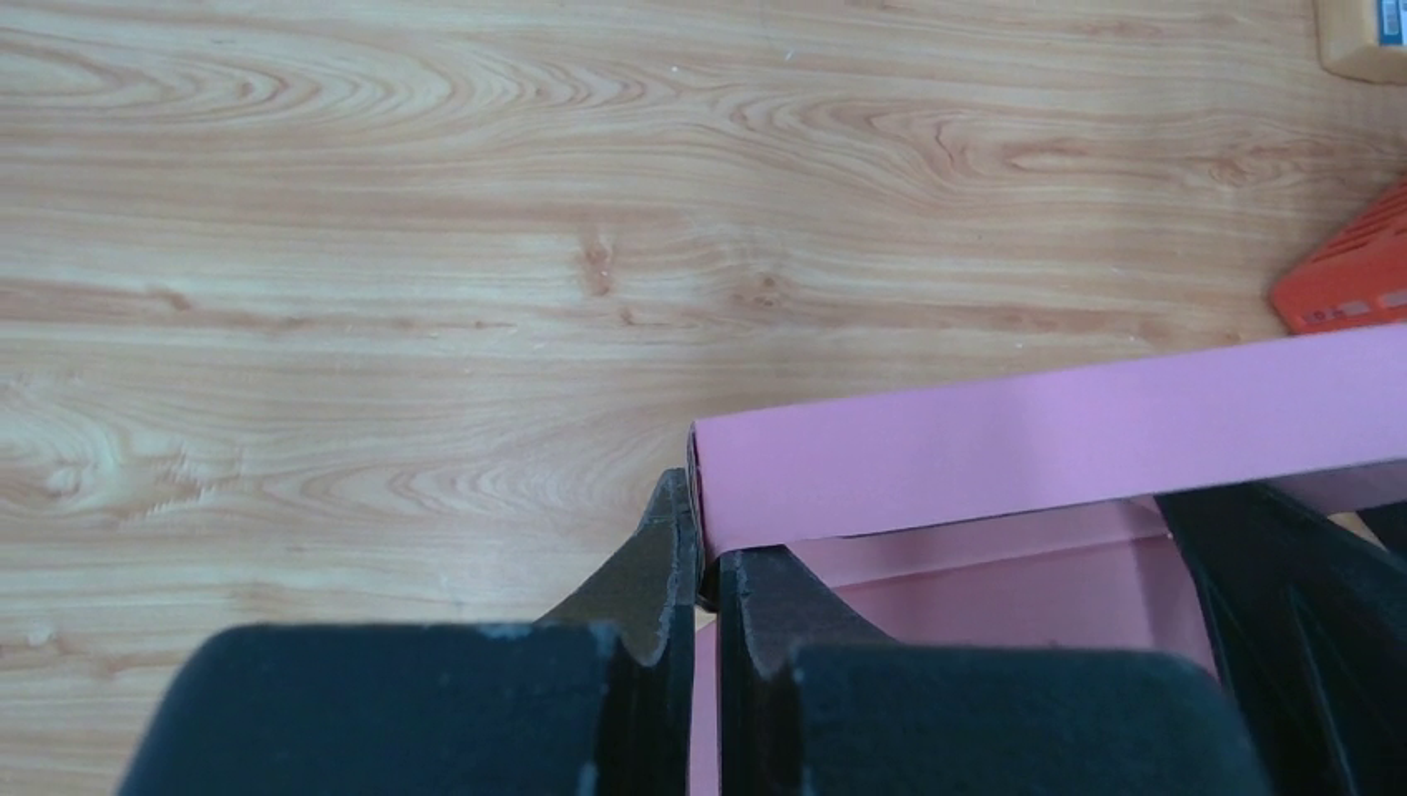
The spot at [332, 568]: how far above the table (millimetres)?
0mm.
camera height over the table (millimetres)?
379mm.
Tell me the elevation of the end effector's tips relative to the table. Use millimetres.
229mm.
